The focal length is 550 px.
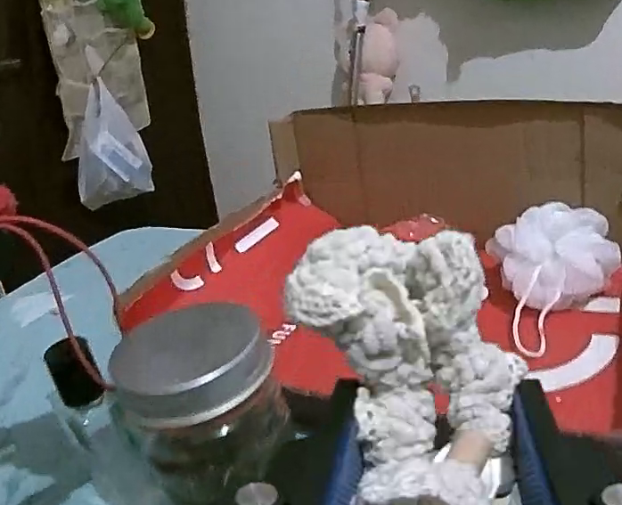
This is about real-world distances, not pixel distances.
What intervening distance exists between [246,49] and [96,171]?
57.1cm

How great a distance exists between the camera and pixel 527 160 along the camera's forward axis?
0.426 meters

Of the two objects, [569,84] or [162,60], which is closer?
[569,84]

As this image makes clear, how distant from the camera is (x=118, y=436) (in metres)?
0.244

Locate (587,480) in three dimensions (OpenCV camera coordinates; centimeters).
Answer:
(4.1, 3.6, 7.2)

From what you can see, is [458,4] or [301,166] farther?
[458,4]

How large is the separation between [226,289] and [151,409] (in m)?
0.289

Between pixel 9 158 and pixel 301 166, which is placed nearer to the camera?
pixel 301 166

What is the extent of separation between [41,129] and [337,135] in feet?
3.467

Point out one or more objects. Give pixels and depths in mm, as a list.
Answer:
- black cap (75, 378): 234 mm
- cream crocheted toy (408, 342): 102 mm
- metal lid (193, 404): 158 mm

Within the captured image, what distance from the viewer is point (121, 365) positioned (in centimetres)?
17.4

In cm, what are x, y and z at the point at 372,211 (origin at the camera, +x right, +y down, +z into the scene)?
(5.9, -4.0, 52.8)

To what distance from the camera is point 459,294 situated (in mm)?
102

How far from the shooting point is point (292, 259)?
1.632 ft

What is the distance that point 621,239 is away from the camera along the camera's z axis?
0.404m

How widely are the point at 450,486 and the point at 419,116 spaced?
16.39 inches

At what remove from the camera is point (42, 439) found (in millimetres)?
341

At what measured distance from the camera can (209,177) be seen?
5.943ft
